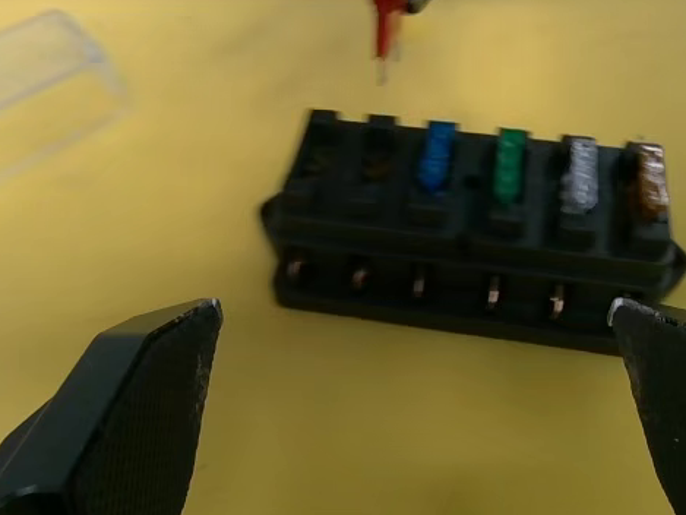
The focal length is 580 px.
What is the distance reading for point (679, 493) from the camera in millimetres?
78

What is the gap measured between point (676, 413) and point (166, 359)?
72mm

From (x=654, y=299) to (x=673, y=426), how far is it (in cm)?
6.8

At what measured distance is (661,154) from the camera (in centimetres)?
14.3

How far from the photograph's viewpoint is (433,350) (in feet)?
0.526

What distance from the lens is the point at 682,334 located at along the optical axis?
79mm

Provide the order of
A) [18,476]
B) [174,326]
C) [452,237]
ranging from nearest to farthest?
[18,476] → [174,326] → [452,237]

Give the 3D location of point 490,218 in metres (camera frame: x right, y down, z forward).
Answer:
(0.036, -0.009, 0.140)

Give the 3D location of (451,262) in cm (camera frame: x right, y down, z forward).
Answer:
(2.7, 0.1, 14.6)

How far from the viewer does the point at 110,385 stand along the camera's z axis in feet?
0.217

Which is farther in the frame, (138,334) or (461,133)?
(461,133)

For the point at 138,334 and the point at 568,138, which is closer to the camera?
the point at 138,334

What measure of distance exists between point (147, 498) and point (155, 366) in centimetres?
1.6

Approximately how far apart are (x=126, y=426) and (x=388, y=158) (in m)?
0.109

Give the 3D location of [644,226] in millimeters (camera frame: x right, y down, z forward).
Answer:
(70, -7, 132)

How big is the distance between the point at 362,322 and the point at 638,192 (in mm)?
81

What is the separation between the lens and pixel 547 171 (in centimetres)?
15.1

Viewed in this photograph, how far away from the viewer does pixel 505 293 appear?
151mm

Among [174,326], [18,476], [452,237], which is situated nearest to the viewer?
[18,476]

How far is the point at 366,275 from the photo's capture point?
0.518 ft

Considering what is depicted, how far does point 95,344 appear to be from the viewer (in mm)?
75
